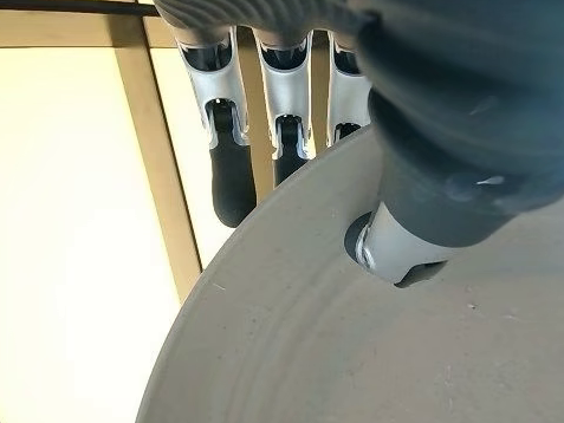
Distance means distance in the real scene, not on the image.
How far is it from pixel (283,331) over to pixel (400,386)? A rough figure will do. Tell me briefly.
40 millimetres or so.
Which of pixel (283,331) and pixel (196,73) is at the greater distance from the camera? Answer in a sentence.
That's pixel (196,73).
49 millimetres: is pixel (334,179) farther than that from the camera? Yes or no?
Yes
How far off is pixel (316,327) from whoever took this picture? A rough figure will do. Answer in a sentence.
Its depth is about 110 millimetres.
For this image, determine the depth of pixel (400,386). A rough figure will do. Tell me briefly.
110 millimetres from the camera.
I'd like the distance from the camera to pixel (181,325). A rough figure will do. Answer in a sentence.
The depth is 99 millimetres.
